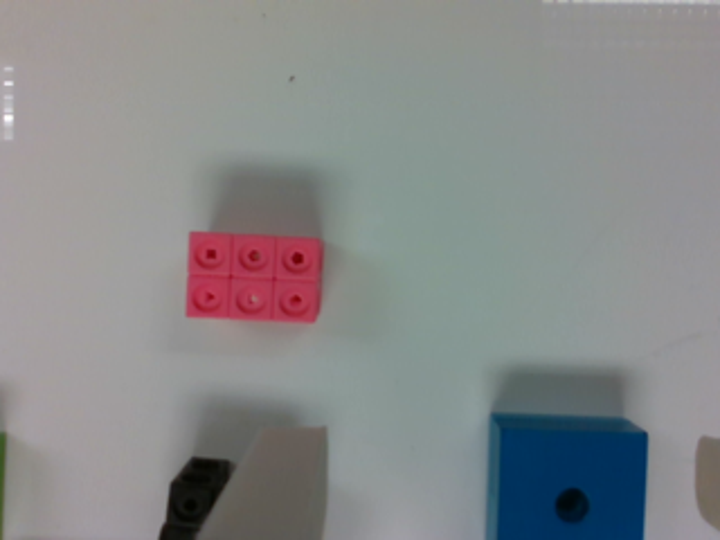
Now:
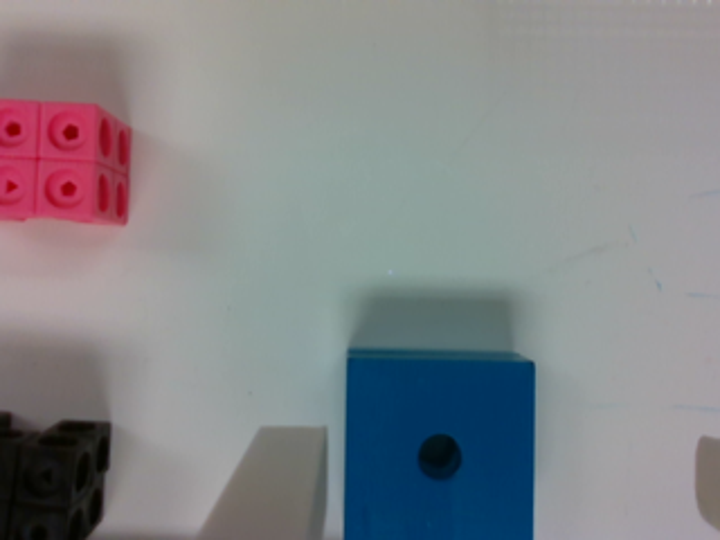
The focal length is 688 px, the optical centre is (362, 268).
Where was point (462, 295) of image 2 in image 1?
[581, 372]
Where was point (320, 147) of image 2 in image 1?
[469, 255]
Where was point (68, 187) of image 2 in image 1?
[295, 299]
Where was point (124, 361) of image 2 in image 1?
[319, 420]
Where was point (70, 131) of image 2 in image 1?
[297, 257]
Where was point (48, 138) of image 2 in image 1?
[282, 263]
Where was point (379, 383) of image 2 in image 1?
[526, 448]
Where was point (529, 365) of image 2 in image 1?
[644, 435]
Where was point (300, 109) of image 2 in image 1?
[454, 226]
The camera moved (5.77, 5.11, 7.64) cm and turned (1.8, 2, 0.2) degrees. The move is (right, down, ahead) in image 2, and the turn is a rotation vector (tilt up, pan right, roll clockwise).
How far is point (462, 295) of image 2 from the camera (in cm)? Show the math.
Match in image 1: (581, 372)
Lens distortion: small
Corrected for the turn = (581, 372) rotated by (-1.8, -2, -0.2) degrees = (556, 392)
Disparity in y = 392 - 295 = 97 px
Pixels from centre = 392 - 268 = 124 px
Depth = (focal length * move down - pixels from centre * move ahead) / disparity = (688 * 5.11 - 124 * 7.64) / 97 = (3515.68 - 947.36) / 97 = 2568.32 / 97 = 26.5 cm
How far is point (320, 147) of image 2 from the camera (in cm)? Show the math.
Match in image 1: (469, 255)
Lens distortion: small
Corrected for the turn = (469, 255) rotated by (-1.8, -2, -0.2) degrees = (445, 276)
Disparity in y = 276 - 147 = 129 px
Pixels from centre = 276 - 268 = 8 px
Depth = (focal length * move down - pixels from centre * move ahead) / disparity = (688 * 5.11 - 8 * 7.64) / 129 = (3515.68 - 61.12) / 129 = 3454.56 / 129 = 26.8 cm
